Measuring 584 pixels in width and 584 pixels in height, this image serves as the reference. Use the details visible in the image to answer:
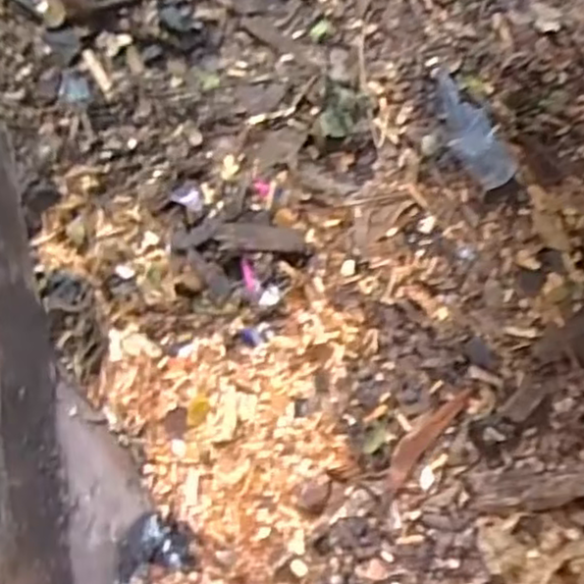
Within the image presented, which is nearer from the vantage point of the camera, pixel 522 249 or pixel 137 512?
pixel 137 512

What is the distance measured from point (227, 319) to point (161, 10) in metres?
0.362

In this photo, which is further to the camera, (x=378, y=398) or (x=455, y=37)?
(x=455, y=37)

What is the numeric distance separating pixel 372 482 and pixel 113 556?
234 mm

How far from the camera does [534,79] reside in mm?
729

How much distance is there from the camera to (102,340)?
0.617 meters

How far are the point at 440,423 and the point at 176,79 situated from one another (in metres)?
0.452

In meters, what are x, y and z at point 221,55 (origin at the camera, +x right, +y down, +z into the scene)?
(-0.079, -0.263, 0.728)

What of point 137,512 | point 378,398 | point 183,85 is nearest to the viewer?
point 137,512

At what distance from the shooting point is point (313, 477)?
0.613 metres

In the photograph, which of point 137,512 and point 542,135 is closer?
point 137,512

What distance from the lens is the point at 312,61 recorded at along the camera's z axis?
71.6 cm

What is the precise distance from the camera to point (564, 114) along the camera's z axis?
0.724 meters

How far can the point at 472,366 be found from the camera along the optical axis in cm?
66.2

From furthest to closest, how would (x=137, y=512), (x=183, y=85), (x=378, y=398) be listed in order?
(x=183, y=85) > (x=378, y=398) > (x=137, y=512)

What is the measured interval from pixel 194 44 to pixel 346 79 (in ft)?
0.571

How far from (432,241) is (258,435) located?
0.261m

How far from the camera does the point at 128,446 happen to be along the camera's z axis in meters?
0.608

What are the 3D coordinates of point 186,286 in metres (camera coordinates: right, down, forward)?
(-0.102, -0.006, 0.644)

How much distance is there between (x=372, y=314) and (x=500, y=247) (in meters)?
0.153

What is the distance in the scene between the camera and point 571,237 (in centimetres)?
70.6

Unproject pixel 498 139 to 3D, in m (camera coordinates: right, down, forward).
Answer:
(0.220, -0.163, 0.715)

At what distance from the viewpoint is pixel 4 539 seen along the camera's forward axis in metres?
0.518
